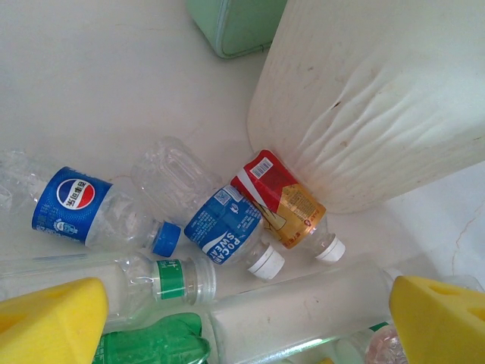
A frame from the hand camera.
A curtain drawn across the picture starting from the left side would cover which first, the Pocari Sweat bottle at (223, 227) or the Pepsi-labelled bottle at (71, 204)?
the Pepsi-labelled bottle

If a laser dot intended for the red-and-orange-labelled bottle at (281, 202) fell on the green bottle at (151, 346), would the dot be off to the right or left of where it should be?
left

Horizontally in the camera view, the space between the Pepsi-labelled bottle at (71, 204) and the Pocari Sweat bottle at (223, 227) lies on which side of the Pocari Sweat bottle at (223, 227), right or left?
left

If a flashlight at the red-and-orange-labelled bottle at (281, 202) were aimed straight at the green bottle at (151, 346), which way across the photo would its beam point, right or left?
left

